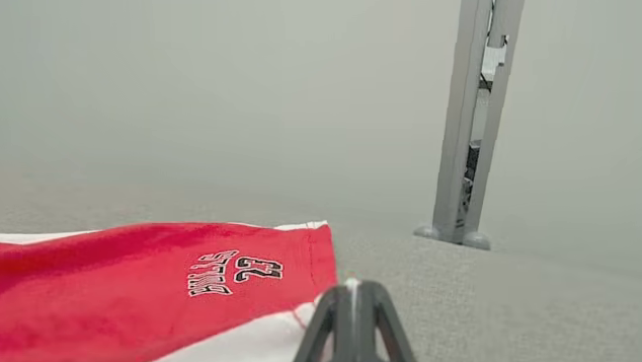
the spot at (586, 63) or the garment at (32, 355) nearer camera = The garment at (32, 355)
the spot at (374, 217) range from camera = 743 mm
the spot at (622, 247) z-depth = 641 mm
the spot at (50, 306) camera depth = 296 mm
